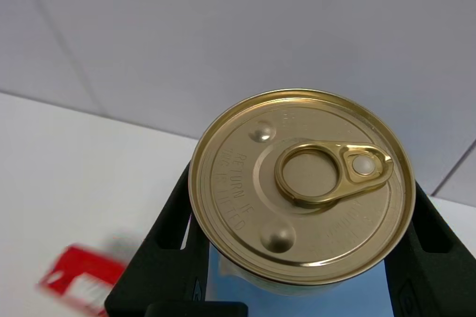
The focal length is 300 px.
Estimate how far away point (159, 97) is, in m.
0.338
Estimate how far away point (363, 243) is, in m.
0.080
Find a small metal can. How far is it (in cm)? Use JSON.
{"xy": [302, 184], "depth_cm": 8.6}
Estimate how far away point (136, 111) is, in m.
0.371
